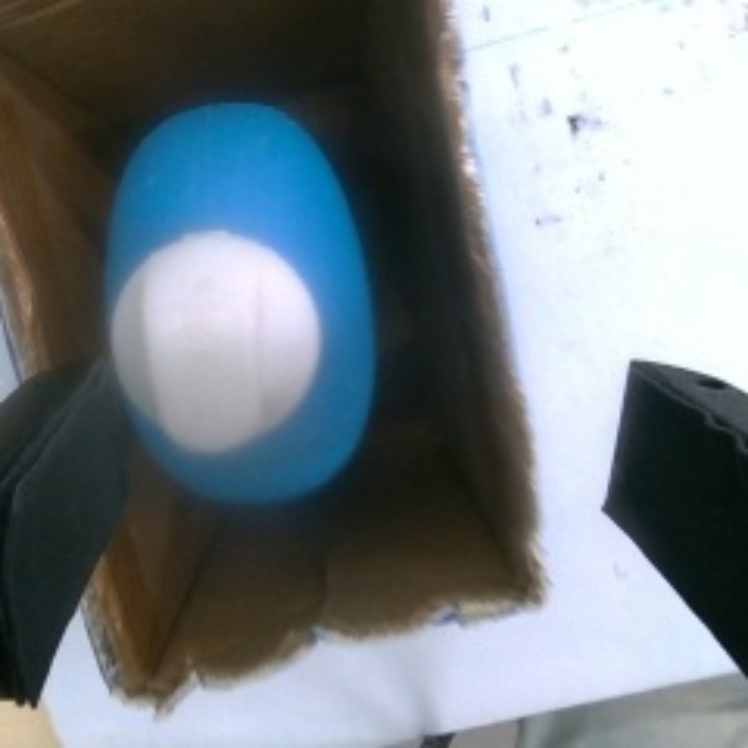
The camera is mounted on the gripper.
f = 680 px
how far apart the bottle at (338, 297) and the white cap at (216, 347) Approximately 3.6 centimetres.
Which one's further back, the white cap at (216, 347) or the bottle at (338, 297)? The bottle.
How long would the bottle at (338, 297) be if I held it up to a ruler? Approximately 8.3 centimetres.
